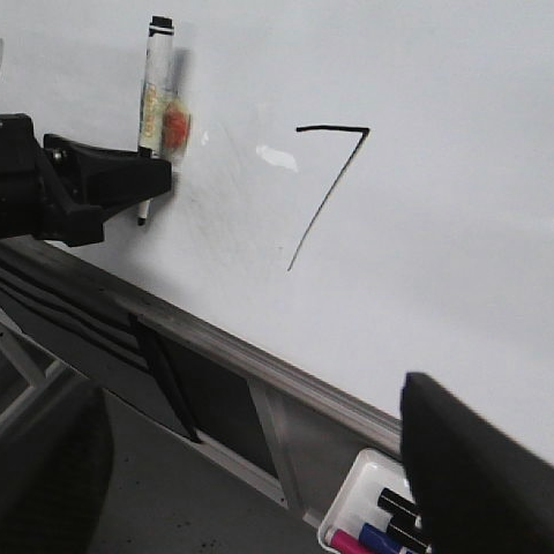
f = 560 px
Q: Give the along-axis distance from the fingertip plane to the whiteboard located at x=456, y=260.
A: Something like 174 millimeters.
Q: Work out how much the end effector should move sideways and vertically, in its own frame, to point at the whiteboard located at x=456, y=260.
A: You'd move 107 millimeters to the right and 29 millimeters down.
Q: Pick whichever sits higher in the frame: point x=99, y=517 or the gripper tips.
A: The gripper tips are higher in the frame.
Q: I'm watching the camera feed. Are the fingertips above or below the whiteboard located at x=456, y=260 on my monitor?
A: In the photo, the fingertips are below the whiteboard located at x=456, y=260.
